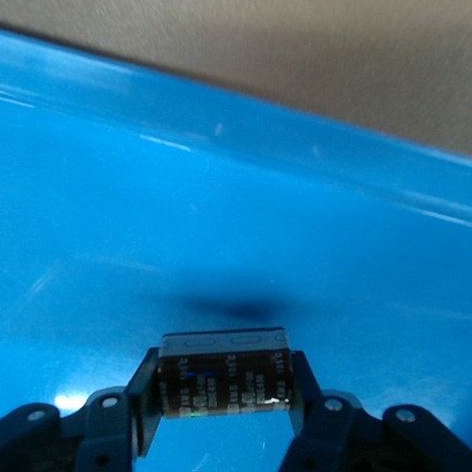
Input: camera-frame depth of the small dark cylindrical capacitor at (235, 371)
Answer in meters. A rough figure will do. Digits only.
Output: 0.14
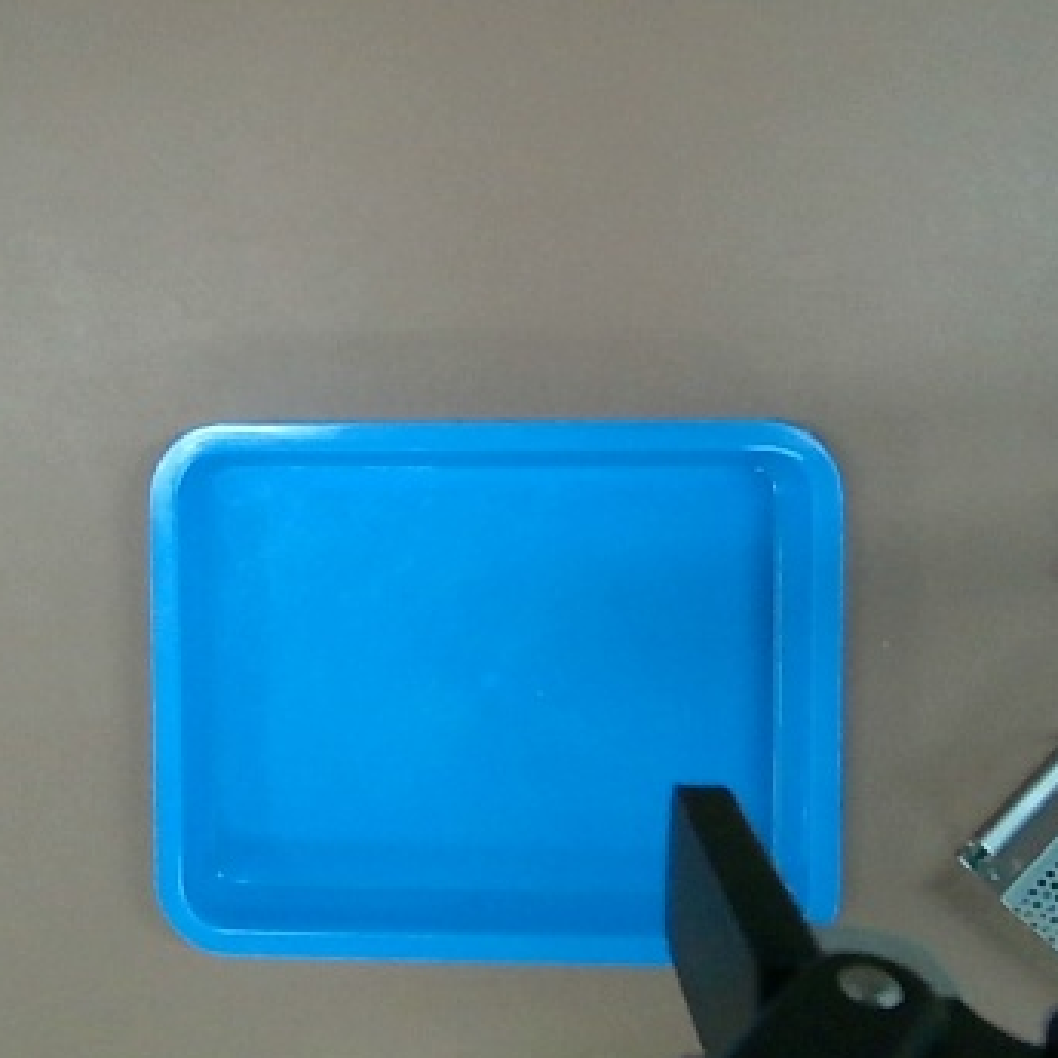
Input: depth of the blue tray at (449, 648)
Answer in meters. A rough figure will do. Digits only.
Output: 0.60
